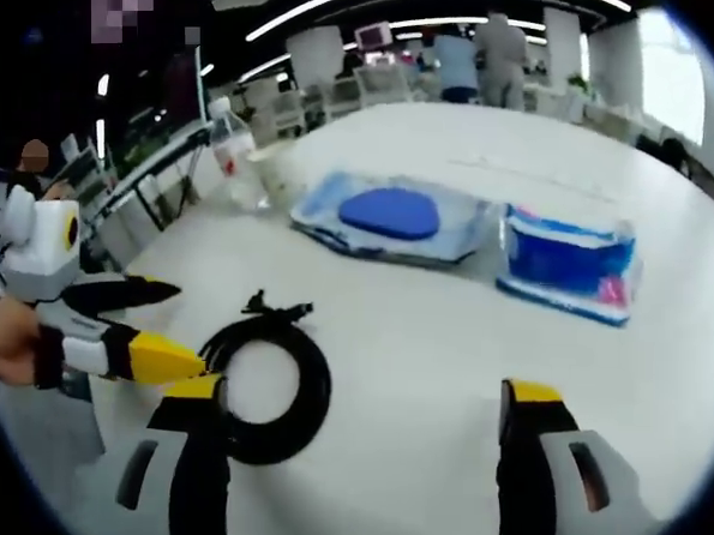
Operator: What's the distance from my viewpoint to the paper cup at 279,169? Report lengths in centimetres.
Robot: approx. 28.2 cm
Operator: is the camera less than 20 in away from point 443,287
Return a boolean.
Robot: true
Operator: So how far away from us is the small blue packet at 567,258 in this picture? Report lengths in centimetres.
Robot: approx. 14.7 cm
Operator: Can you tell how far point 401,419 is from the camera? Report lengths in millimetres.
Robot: approx. 126 mm
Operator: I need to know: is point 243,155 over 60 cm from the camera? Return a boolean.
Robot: false
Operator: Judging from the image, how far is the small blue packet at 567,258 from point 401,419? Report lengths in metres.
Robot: approx. 0.167 m
